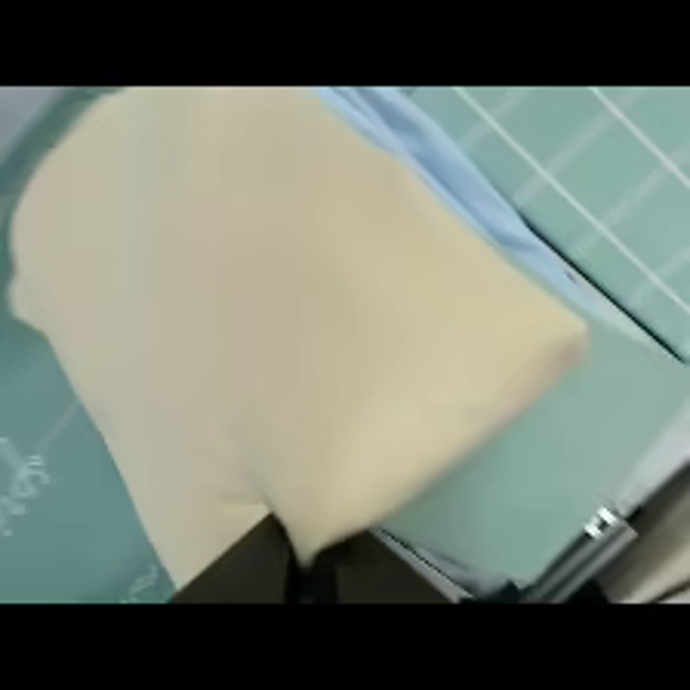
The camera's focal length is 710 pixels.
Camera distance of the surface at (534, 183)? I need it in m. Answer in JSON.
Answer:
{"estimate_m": 0.449}
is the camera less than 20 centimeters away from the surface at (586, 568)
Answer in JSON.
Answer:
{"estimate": false}
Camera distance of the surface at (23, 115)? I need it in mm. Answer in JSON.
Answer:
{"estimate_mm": 441}
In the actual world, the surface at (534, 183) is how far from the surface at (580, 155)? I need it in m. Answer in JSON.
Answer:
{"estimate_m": 0.032}
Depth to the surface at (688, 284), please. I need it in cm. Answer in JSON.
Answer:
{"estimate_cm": 46.3}
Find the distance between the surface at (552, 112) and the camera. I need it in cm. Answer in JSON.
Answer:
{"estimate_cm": 44.1}
